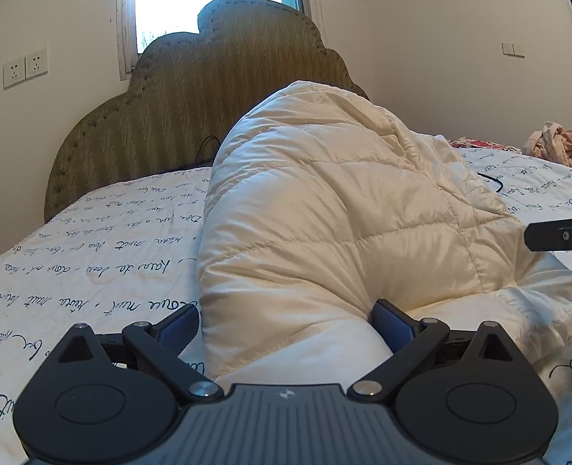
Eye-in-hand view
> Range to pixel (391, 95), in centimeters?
181.2 cm from the camera.
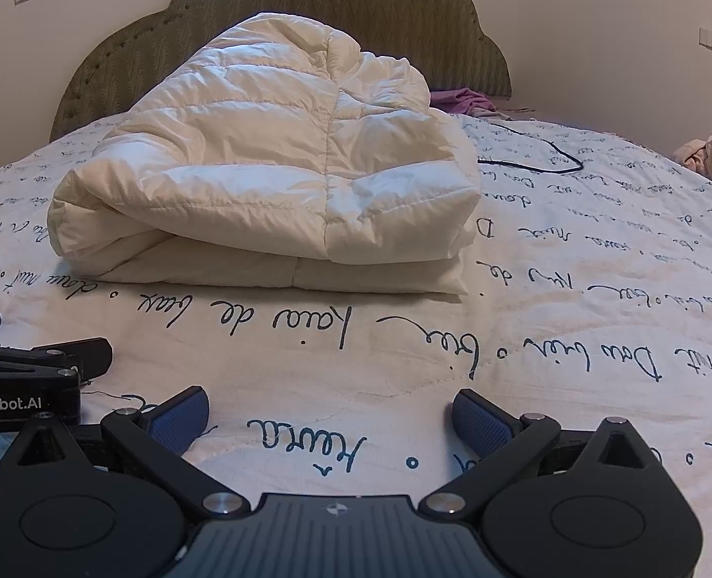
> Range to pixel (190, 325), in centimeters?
17.1 cm from the camera.
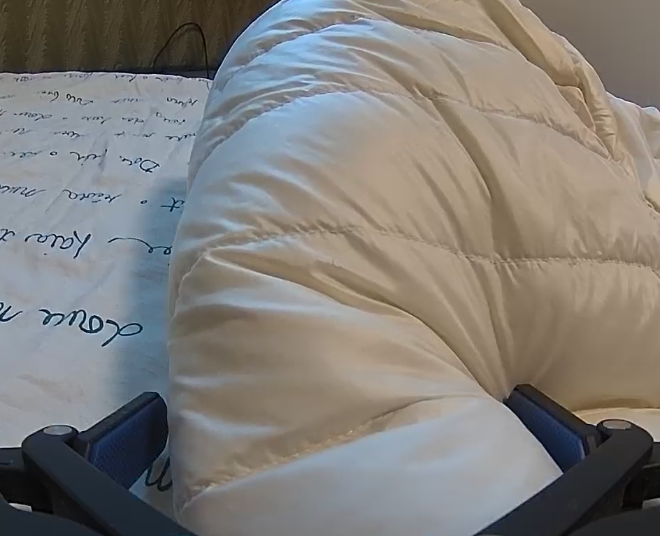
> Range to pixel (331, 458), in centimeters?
9.3 cm from the camera.
